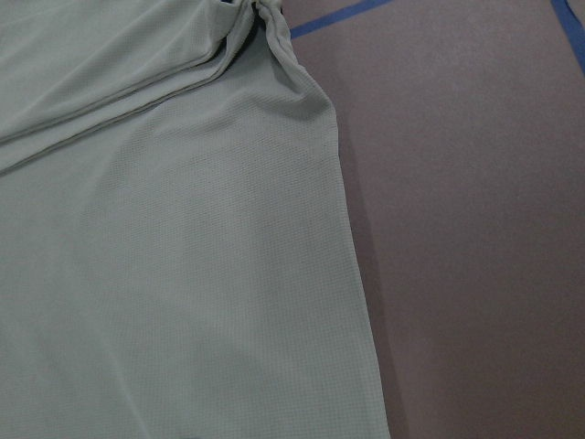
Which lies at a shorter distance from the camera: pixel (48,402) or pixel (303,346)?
pixel (303,346)
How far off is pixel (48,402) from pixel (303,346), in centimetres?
18.7
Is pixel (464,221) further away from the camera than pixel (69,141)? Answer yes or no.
no
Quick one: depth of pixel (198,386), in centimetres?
25.8
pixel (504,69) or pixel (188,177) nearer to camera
pixel (504,69)
